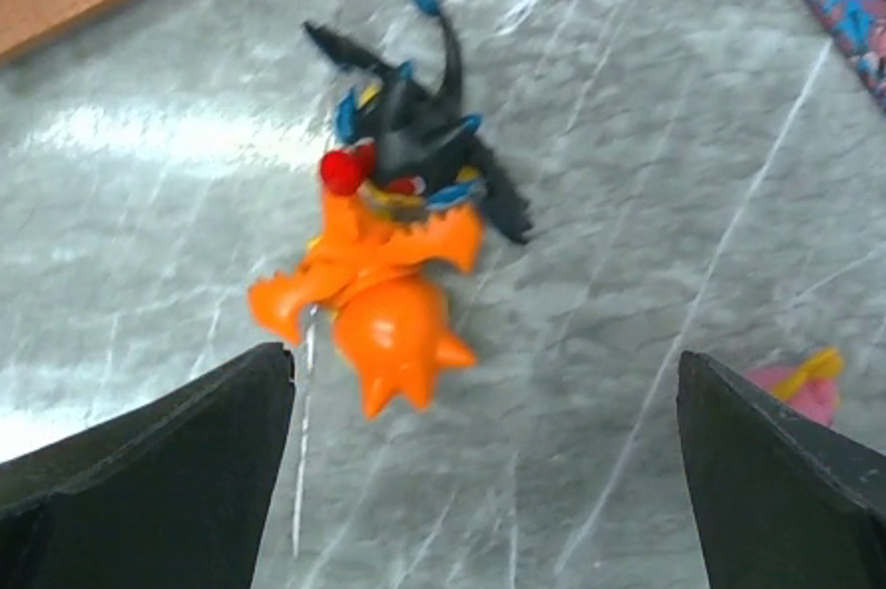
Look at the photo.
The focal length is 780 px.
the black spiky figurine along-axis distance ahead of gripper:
3.5 inches.
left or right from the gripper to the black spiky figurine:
Left.
